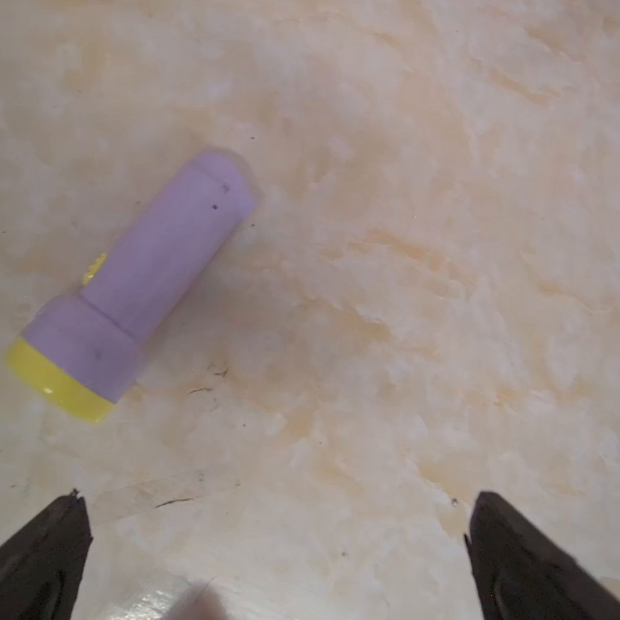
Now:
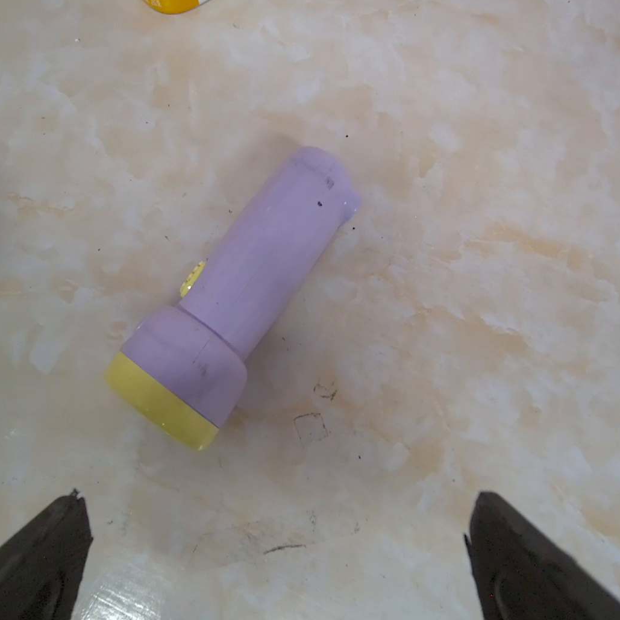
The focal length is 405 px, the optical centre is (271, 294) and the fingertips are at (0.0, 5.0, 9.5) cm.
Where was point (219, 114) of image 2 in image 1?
[130, 104]
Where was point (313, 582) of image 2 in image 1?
[197, 528]
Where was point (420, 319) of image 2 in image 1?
[304, 308]
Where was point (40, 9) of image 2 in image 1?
out of view
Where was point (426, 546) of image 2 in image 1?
[294, 496]
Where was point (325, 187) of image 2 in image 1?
[221, 191]
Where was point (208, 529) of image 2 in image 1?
[107, 489]
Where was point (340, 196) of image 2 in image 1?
[235, 200]
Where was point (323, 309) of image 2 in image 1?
[221, 297]
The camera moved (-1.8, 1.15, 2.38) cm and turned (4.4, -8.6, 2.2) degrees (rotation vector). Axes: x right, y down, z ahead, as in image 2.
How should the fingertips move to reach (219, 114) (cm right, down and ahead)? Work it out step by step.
Same point in image 1: (130, 104)
Lens distortion: small
Without the rotation = (130, 104) rotated by (-4.4, 8.6, -2.2) degrees = (192, 151)
Shift in y = 151 - 114 = 37 px
Pixels from centre = 151 - 294 = -143 px
Depth = (focal length * move down - pixels from centre * move ahead) / shift = (405 * 1.15 - (-143) * 2.38) / 37 = (465.75 - (-340.34)) / 37 = 806.09 / 37 = 21.8 cm
Right of the camera ≈ -2.8 cm
Down from the camera ≈ -9.1 cm
From the fingertips = (right, down, depth) - fingertips = (-2.8, -9.1, 21.8) - (0.0, 5.0, 9.5) = (-2.8, -14.1, 12.3) cm
Between the fingers? no
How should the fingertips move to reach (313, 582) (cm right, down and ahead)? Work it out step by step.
Same point in image 1: (197, 528)
Lens distortion: small
Without the rotation = (197, 528) rotated by (-4.4, 8.6, -2.2) degrees = (266, 569)
Shift in x = 266 - 313 = -47 px
Pixels from centre = 266 - 271 = -5 px
Depth = (focal length * move right - pixels from centre * move ahead) / shift = (405 * (-1.8) - (-5) * 2.38) / (-47) = (-729 - (-11.9)) / (-47) = -717.1 / (-47) = 15.3 cm
Right of the camera ≈ 1.6 cm
Down from the camera ≈ 10.2 cm
From the fingertips = (right, down, depth) - fingertips = (1.6, 10.2, 15.3) - (0.0, 5.0, 9.5) = (1.6, 5.2, 5.8) cm
Between the fingers? no
